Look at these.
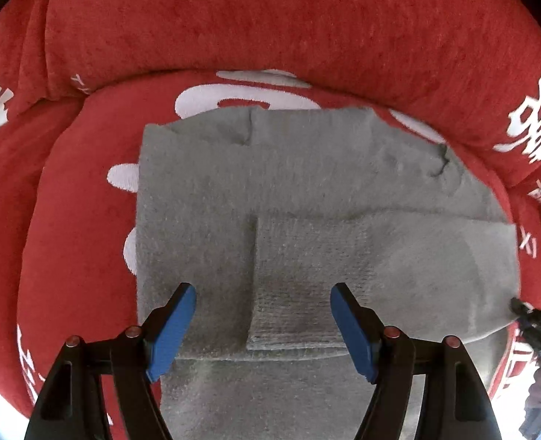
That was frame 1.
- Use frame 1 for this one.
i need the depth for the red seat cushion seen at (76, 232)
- 13.6 centimetres.
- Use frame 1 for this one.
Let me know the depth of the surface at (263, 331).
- 12.2 centimetres.
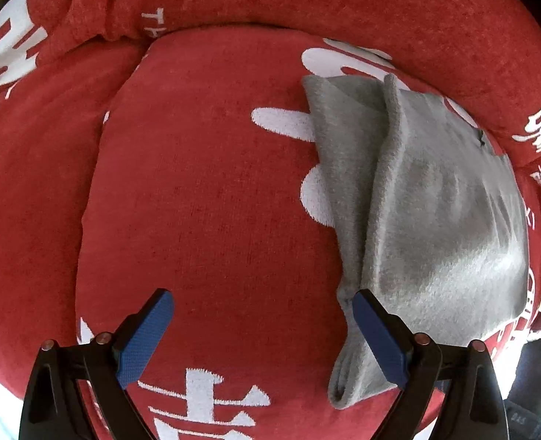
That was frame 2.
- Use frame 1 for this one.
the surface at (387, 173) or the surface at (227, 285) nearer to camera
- The surface at (227, 285).
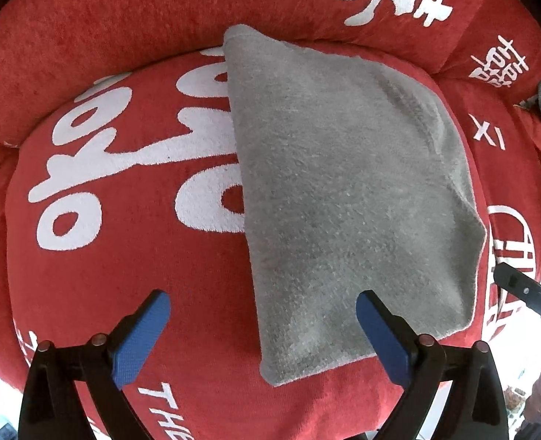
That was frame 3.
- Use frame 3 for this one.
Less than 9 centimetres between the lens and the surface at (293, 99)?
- No.
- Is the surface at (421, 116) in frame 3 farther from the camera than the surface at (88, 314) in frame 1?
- Yes.
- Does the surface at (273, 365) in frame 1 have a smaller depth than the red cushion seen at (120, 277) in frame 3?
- Yes.
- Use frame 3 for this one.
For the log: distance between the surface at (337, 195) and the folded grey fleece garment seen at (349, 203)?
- 0.9 centimetres.
